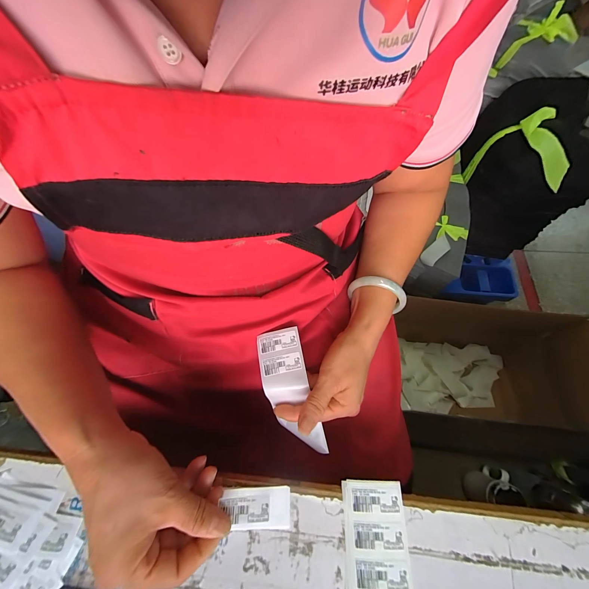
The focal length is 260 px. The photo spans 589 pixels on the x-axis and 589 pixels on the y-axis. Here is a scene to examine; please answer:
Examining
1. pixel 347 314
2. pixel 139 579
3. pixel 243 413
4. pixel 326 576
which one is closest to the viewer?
pixel 139 579

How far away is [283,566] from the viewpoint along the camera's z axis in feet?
0.738

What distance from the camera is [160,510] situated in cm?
18.7

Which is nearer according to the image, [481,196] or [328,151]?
[328,151]

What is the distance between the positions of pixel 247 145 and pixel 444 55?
136 millimetres

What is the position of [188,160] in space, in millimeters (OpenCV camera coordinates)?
(-64, -82, 155)

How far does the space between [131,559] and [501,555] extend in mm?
299

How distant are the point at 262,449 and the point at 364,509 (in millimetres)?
168

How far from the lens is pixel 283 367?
290 mm

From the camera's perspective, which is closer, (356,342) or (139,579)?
(139,579)

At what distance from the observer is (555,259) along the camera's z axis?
1.174m

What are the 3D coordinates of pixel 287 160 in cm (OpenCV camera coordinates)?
(-0.4, -9.2, 17.4)

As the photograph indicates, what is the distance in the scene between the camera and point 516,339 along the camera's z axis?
2.671 ft

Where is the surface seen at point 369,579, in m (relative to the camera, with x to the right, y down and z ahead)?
(0.064, 0.241, 0.216)

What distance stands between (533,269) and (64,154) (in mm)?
1568

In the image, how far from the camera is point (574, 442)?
67.9cm

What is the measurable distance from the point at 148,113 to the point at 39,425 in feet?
0.771

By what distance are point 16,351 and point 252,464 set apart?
289 mm

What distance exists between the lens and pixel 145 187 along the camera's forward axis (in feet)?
0.510

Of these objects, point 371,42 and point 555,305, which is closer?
point 371,42

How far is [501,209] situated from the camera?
793 millimetres

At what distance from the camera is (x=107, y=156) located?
0.468 ft

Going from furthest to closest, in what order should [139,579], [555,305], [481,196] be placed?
1. [555,305]
2. [481,196]
3. [139,579]
